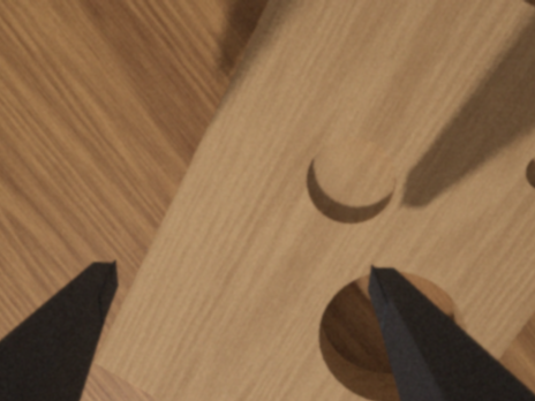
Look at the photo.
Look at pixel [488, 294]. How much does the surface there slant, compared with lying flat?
0°
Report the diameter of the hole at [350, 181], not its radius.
1 inch
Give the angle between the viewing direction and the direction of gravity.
14°
